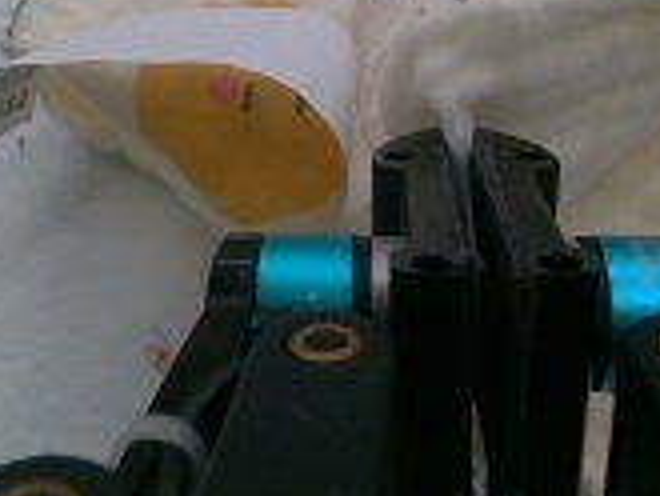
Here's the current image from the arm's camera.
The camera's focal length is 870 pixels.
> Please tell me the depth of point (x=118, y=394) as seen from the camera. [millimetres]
135 mm
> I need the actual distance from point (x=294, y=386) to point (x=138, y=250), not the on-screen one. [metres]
0.084 m
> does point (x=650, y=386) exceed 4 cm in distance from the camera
yes
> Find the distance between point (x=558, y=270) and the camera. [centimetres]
8.0 cm
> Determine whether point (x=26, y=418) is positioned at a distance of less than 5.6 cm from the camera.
no
